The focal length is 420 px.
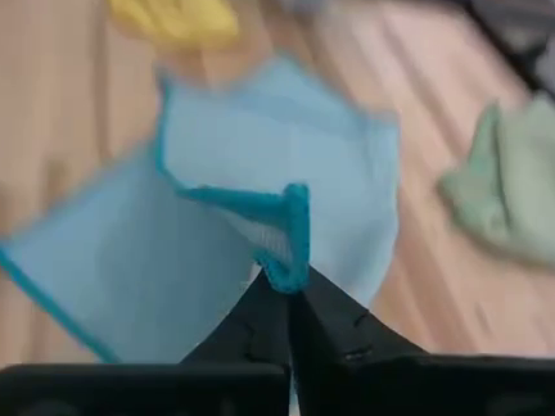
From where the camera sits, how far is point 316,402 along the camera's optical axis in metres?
0.072

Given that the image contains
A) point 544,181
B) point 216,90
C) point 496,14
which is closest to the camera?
point 216,90

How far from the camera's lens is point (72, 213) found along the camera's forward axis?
26.6 cm

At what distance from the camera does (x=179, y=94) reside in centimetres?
37.1

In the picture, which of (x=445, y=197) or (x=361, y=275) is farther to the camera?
(x=445, y=197)

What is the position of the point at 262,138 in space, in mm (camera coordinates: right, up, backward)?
(-14, 63, -376)

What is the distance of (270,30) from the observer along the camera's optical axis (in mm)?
489

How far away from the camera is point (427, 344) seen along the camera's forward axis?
30.9 centimetres

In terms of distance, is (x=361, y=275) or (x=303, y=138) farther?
(x=303, y=138)

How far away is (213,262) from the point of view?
28.4cm

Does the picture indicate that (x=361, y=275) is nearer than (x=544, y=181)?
Yes

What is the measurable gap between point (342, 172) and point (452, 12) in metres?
0.506

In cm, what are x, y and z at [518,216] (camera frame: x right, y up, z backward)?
(21.7, -0.7, -39.8)

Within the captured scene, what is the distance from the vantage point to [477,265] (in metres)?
0.379

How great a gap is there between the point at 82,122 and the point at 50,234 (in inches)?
4.07

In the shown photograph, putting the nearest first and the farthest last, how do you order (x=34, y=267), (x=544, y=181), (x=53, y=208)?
(x=34, y=267) → (x=53, y=208) → (x=544, y=181)

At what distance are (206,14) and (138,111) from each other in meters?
0.158

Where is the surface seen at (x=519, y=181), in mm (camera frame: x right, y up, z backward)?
(237, 26, -432)

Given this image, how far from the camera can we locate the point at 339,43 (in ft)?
1.738

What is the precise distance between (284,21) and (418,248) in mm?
324

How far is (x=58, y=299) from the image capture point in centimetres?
23.1

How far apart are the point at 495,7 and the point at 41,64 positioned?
749mm

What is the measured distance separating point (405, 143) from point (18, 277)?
0.375 meters
